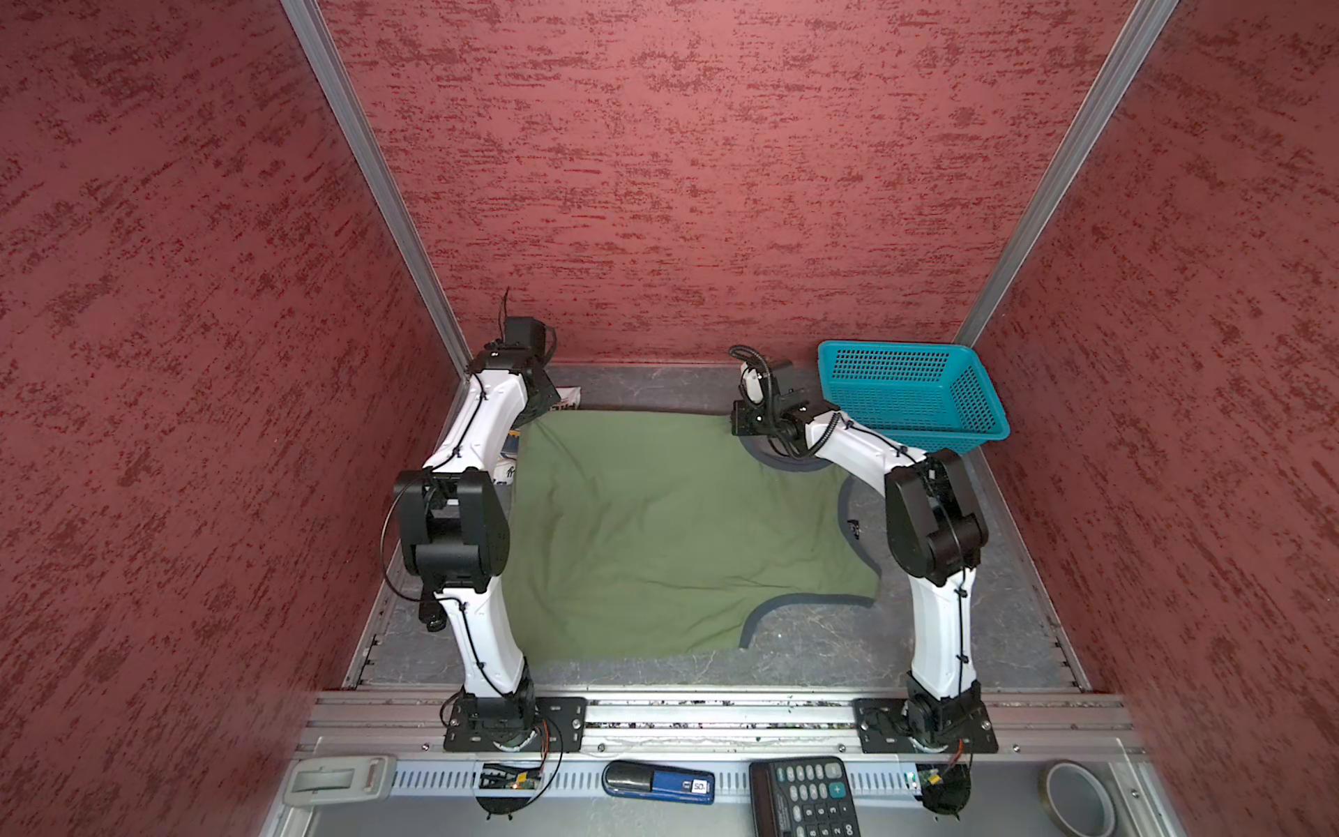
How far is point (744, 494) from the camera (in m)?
0.99
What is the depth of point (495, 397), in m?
0.62
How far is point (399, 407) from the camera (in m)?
0.99
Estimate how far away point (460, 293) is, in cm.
111.3
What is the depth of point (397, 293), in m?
0.98
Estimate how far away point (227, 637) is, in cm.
61.7
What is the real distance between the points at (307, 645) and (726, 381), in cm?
91.5
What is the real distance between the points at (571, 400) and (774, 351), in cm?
50.4
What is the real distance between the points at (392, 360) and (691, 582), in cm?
69.9
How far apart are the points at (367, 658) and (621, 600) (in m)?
0.42
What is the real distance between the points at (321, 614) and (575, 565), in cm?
38.7
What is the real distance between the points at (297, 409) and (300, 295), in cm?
16.8
